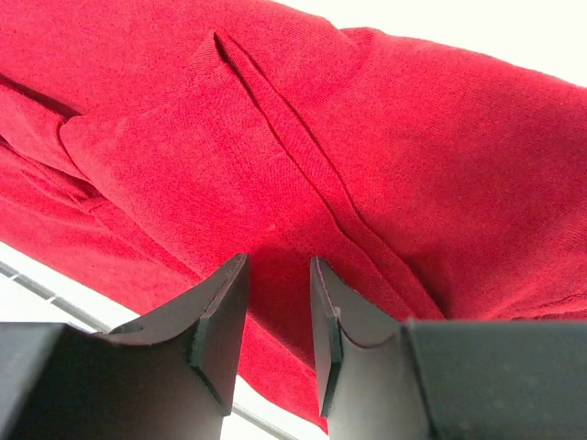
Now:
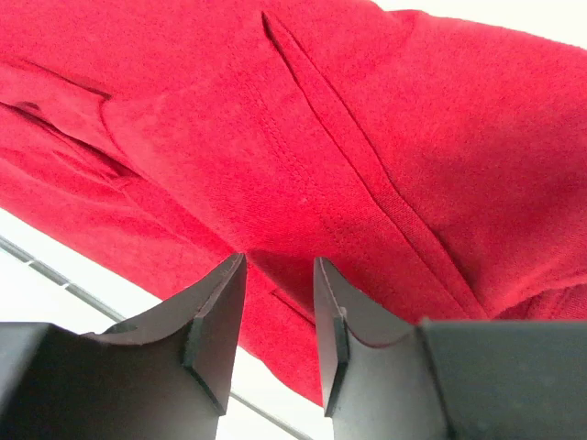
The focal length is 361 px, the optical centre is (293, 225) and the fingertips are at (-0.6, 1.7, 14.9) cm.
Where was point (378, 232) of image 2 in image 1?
[348, 260]
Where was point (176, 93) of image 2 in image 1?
[136, 117]
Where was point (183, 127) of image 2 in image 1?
[146, 152]
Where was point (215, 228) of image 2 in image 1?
[182, 258]
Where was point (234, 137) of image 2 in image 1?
[199, 161]
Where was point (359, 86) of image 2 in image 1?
[320, 111]
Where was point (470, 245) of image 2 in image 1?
[438, 273]
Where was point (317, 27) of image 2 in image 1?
[273, 49]
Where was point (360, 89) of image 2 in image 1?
[321, 114]
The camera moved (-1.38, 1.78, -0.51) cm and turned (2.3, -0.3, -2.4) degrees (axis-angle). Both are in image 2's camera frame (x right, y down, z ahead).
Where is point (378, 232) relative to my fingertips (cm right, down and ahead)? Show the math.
Same point in image 1: (348, 260)
Lens distortion: small
With the camera's turn undone = (348, 260) rotated by (-2.3, 0.3, 2.4) degrees = (348, 277)
Parallax in y = 277 - 232 = 45 px
Pixels from centre = 277 - 225 = 52 px
Depth = (focal length × move down - pixels from centre × move ahead) / parallax = (361 × 1.78 - 52 × (-0.51)) / 45 = (642.58 - (-26.52)) / 45 = 669.1 / 45 = 14.9 cm
Right of the camera = (x - centre x) × depth / focal length = (378 - 293) × 14.9 / 361 = 3.5 cm
Down from the camera = (y - centre y) × depth / focal length = (232 - 225) × 14.9 / 361 = 0.3 cm
Offset = (right, down, depth) - fingertips = (3.5, 0.3, 14.9) - (-0.6, 1.7, 14.9) = (4.1, -1.4, 0.0) cm
If I closed now, would that point be between the fingertips? maybe
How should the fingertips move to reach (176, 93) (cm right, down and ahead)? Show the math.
Same point in image 1: (136, 117)
Lens distortion: small
With the camera's turn undone = (136, 117) rotated by (-2.3, 0.3, 2.4) degrees = (144, 127)
Parallax in y = 127 - 93 = 34 px
Pixels from centre = 127 - 225 = -98 px
Depth = (focal length × move down - pixels from centre × move ahead) / parallax = (361 × 1.78 - (-98) × (-0.51)) / 34 = (642.58 - 49.98) / 34 = 592.6 / 34 = 17.4 cm
Right of the camera = (x - centre x) × depth / focal length = (176 - 293) × 17.4 / 361 = -5.6 cm
Down from the camera = (y - centre y) × depth / focal length = (93 - 225) × 17.4 / 361 = -6.4 cm
Offset = (right, down, depth) - fingertips = (-5.6, -6.4, 17.4) - (-0.6, 1.7, 14.9) = (-5.0, -8.1, 2.5) cm
If I closed now, would that point be between the fingertips? no
